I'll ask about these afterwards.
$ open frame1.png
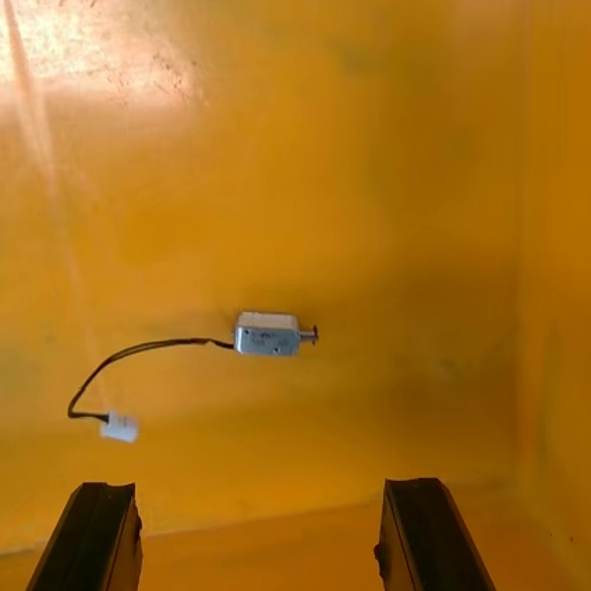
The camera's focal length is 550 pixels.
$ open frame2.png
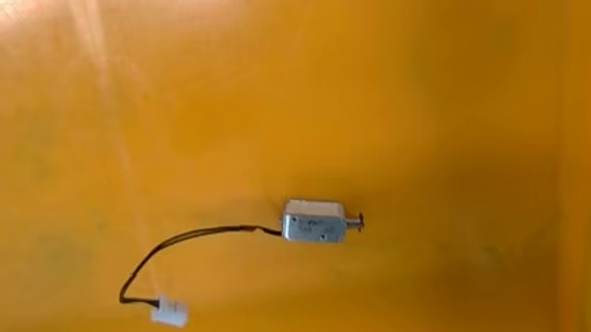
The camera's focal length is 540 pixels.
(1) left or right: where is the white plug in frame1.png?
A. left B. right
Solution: A. left
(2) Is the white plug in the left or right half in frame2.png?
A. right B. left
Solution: B. left
